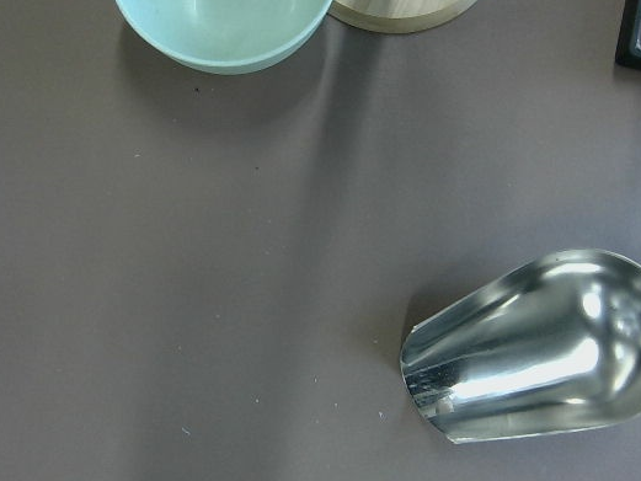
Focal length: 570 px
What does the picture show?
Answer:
A shiny metal scoop lies on a dark grey-brown surface, with part of a pale aqua bowl, a round wooden edge and a black object at the top.
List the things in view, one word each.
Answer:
Scoop, bowl, wood, tabletop
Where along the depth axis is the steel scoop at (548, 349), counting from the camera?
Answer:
Approx. 33.2cm.
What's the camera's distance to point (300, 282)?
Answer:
Approx. 35.8cm.
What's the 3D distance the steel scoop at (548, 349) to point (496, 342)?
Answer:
Approx. 2.8cm.
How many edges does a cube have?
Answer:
A cube has twelve edges.
